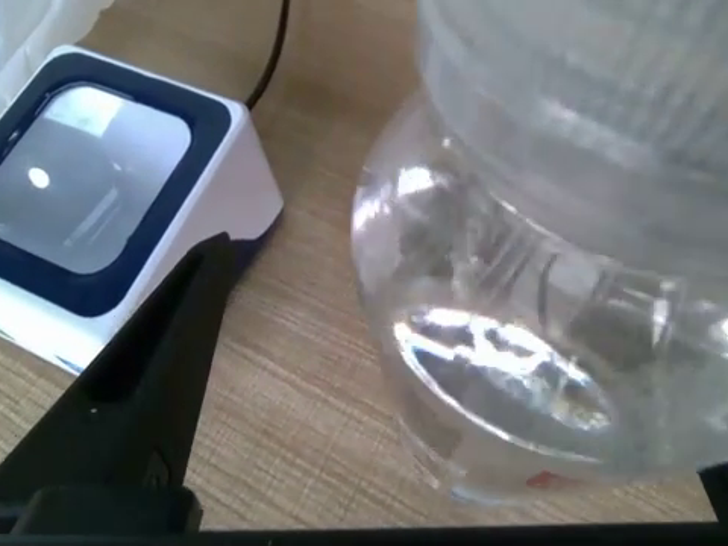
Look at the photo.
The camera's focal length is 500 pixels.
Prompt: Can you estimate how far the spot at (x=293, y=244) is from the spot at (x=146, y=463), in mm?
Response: Approx. 163 mm.

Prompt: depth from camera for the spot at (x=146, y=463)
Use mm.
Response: Approx. 77 mm.

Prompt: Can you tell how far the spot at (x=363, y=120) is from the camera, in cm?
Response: Approx. 26.7 cm.

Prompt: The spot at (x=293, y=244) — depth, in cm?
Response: Approx. 23.5 cm.

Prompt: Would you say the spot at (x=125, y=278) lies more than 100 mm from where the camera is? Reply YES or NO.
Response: YES.

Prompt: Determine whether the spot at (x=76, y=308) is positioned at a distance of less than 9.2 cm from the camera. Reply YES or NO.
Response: NO.

